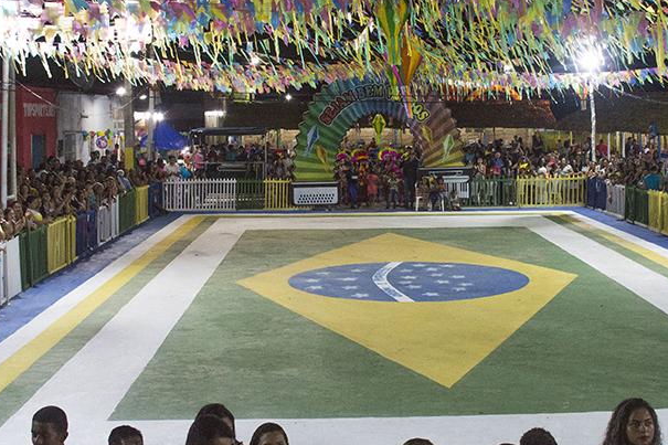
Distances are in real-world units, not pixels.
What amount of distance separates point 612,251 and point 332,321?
27.5ft

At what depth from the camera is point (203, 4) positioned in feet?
55.3

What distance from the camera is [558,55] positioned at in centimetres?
2604

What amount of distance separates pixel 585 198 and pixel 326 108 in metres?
8.10

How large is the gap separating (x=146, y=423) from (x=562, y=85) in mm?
29477

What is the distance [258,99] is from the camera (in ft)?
178

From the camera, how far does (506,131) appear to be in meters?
53.2

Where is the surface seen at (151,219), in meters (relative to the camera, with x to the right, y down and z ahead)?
(-4.81, -0.09, 26.13)

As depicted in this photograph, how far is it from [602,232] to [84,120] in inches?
820

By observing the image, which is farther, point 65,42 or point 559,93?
point 559,93

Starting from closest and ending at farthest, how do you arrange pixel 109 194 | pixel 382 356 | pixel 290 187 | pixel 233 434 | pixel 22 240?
pixel 233 434
pixel 382 356
pixel 22 240
pixel 109 194
pixel 290 187

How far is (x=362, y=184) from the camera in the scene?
1152 inches

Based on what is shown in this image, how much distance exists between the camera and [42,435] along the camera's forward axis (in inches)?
192

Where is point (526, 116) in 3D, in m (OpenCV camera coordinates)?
(9.36, -5.16, 47.55)

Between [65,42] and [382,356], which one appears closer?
[382,356]

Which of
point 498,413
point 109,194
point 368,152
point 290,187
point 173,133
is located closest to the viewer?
point 498,413

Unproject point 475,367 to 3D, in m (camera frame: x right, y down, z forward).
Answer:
(1.56, 1.59, 10.84)

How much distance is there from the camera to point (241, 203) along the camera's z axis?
29.2 m

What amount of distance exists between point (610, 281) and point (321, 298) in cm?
491

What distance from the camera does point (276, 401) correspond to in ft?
31.6

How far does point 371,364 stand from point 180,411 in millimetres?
2480

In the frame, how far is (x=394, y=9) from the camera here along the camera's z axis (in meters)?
18.0

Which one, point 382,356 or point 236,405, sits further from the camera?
point 382,356
